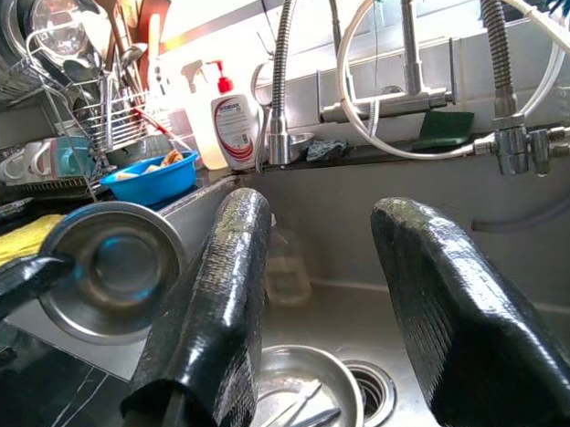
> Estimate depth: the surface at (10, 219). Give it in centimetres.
76.0 centimetres or so.
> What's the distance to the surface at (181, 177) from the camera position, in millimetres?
Its depth is about 588 millimetres.
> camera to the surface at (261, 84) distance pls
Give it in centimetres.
Maybe 62.3 centimetres.
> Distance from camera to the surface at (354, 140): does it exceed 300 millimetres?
Yes
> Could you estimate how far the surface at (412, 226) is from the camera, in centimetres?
Close to 7.5 centimetres.
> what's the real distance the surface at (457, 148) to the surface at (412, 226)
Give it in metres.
Just about 0.425 metres.
